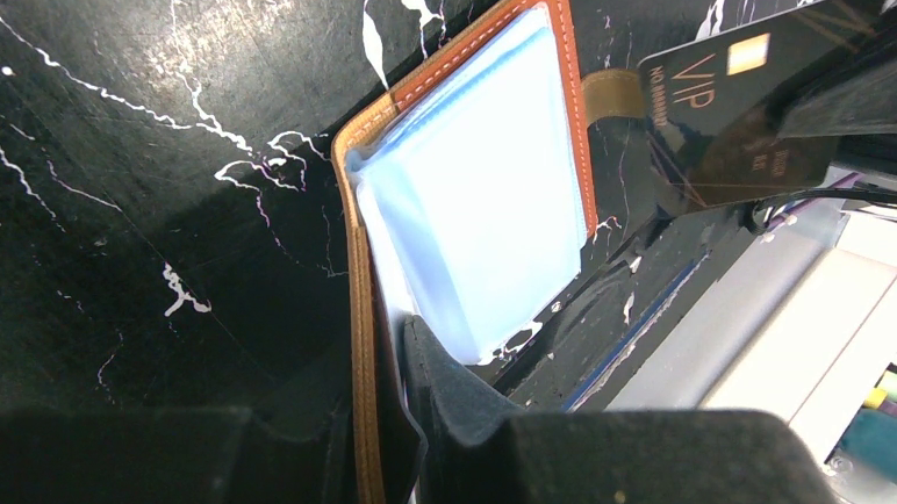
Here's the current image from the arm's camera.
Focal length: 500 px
Query: Which way is the black card at pixel 724,84 from the fingertips, left or right, and how far?
[A] right 0.101 metres [B] left 0.101 metres
Result: [A] right 0.101 metres
Query: How far ahead of the fingertips is the black card at pixel 724,84, measured along the gripper's pointing direction?
[A] 0.054 metres [B] 0.138 metres [C] 0.086 metres [D] 0.034 metres
Result: [A] 0.054 metres
